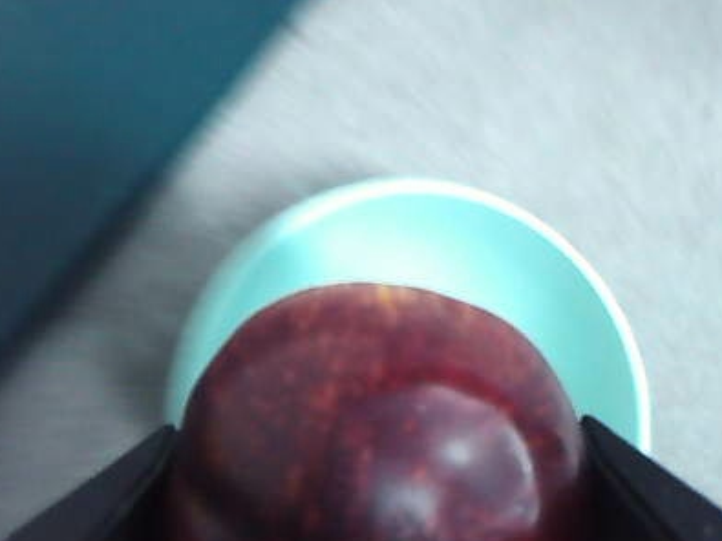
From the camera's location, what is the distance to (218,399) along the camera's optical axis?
4.07 inches

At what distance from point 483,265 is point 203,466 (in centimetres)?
16.4

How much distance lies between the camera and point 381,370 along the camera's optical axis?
0.319 ft

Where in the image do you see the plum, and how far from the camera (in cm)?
(377,483), 9.1 cm

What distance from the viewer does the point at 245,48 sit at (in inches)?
11.71

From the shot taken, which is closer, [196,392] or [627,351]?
[196,392]

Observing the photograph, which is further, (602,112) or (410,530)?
(602,112)

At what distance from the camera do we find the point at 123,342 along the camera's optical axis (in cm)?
26.7

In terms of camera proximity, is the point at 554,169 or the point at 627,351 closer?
the point at 627,351

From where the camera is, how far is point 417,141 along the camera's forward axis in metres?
0.296

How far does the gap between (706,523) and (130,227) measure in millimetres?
223

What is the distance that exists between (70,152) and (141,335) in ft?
0.222

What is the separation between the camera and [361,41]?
30.6 centimetres

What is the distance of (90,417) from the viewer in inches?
10.20

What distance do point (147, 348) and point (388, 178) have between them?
0.099 m

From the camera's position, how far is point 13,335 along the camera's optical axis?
261 mm

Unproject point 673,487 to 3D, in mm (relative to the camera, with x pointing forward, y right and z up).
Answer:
(98, 37, -25)

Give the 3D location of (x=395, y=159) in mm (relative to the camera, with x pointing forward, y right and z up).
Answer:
(293, 12, 39)
